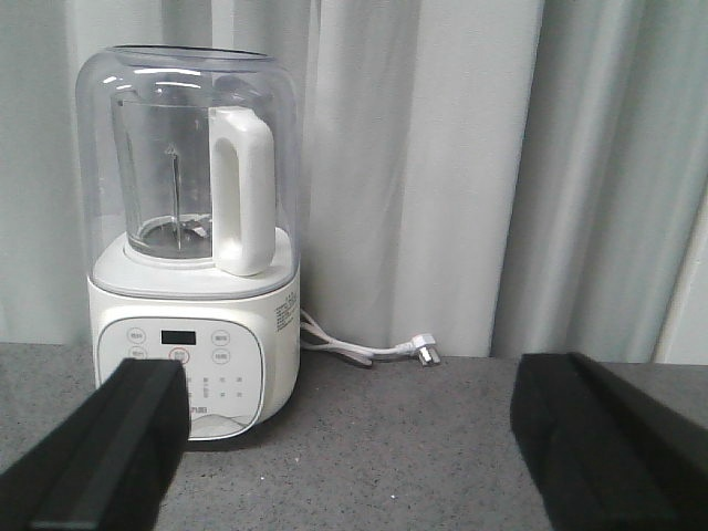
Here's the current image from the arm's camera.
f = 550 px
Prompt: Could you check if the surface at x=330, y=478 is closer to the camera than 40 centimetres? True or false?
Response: False

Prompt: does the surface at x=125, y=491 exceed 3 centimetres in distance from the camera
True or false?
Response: True

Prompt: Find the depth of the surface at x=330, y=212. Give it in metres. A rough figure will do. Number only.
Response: 0.65

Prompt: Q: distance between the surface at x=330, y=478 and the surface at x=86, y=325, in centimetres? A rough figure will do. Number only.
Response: 38

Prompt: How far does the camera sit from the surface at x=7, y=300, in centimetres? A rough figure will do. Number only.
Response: 67

